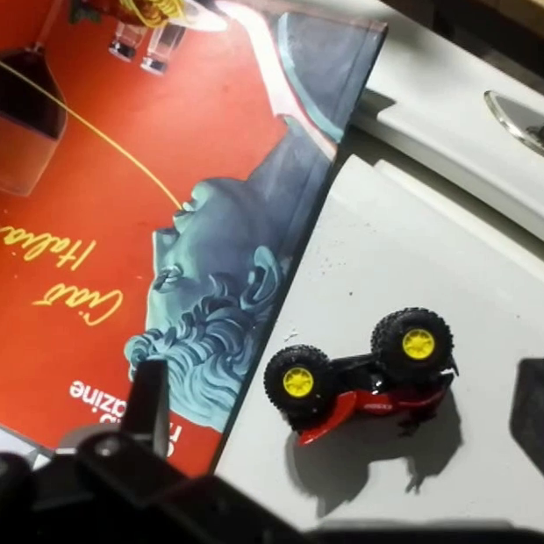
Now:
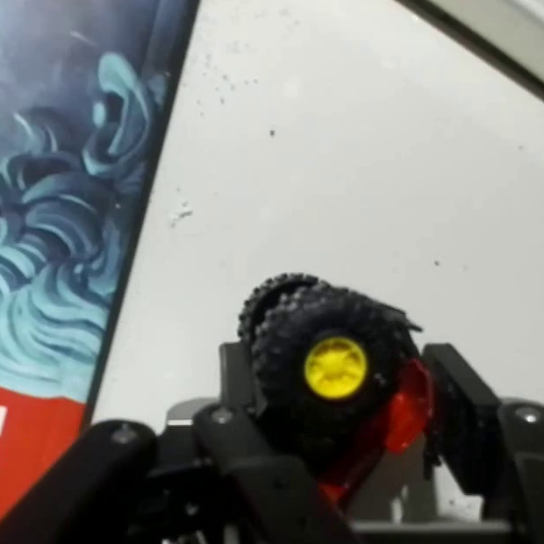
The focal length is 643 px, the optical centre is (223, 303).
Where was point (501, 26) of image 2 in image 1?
[537, 230]
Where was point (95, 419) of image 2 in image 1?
[227, 443]
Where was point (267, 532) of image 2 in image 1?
on the gripper
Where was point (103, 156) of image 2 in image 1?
[250, 300]
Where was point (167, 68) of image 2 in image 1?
[291, 255]
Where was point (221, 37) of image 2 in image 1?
[328, 237]
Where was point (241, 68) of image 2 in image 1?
[338, 255]
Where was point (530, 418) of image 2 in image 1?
on the gripper
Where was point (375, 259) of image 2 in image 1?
hidden
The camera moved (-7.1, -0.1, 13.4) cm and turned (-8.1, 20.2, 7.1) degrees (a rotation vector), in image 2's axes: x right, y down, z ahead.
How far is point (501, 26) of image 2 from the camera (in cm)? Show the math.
In image 1: (537, 230)
Lens distortion: small
Without the rotation = (537, 230) rotated by (8.1, -20.2, -7.1) degrees = (278, 124)
Disparity in x = 278 - 501 = -223 px
Pixels from centre = 278 - 223 = 55 px
Depth = (focal length × move right - pixels from centre × move ahead) / disparity = (643 × (-7.1) - 55 × 13.4) / (-223) = (-4565.3 - 737) / (-223) = -5302.3 / (-223) = 23.8 cm
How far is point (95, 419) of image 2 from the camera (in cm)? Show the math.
In image 1: (227, 443)
Lens distortion: small
Without the rotation = (227, 443) rotated by (8.1, -20.2, -7.1) degrees = (6, 368)
Disparity in x = 6 - 95 = -89 px
Pixels from centre = 6 - 223 = -217 px
Depth = (focal length × move right - pixels from centre × move ahead) / disparity = (643 × (-7.1) - (-217) × 13.4) / (-89) = (-4565.3 - (-2907.8)) / (-89) = -1657.5 / (-89) = 18.6 cm
